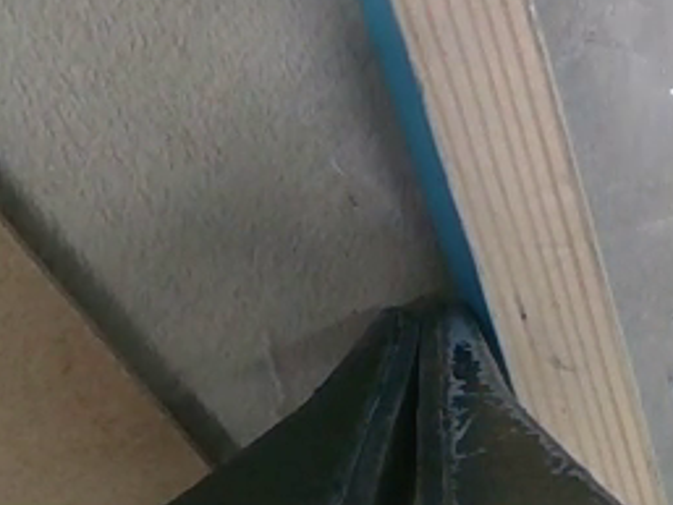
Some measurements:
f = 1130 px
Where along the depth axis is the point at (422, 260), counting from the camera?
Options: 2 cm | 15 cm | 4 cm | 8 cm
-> 15 cm
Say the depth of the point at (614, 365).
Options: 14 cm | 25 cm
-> 14 cm
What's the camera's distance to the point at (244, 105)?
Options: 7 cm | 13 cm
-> 13 cm
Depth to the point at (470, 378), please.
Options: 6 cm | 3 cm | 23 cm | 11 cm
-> 11 cm
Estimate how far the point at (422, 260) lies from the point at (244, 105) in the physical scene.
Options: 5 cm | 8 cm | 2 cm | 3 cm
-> 3 cm
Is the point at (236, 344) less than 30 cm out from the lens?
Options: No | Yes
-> Yes
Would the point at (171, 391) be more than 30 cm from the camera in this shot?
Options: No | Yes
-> No
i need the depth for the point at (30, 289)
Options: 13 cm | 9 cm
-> 13 cm
